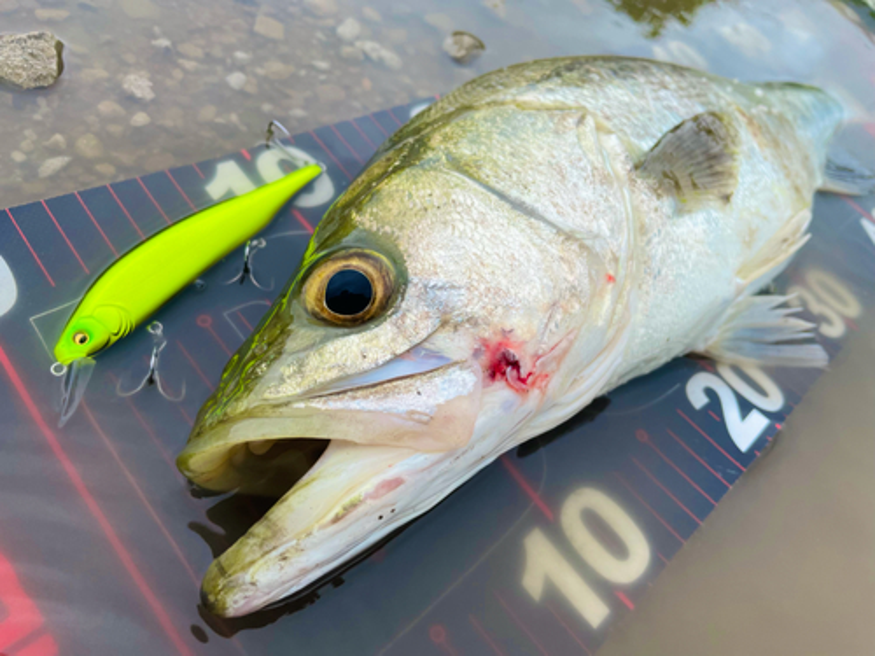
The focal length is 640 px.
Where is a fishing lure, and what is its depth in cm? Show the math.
Position in the image: (161, 277)
Opposite edges: (53, 364), (315, 165)
Apparent size = √((315 − 53)² + (364 − 165)²) = 329 px
Real size ≈ 11.0 cm
Depth = focal length × real size ÷ apparent size = 640 × 11.0 ÷ 329 = 21.4 cm
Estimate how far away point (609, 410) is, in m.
0.24
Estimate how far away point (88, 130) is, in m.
0.27
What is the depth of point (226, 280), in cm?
23.5
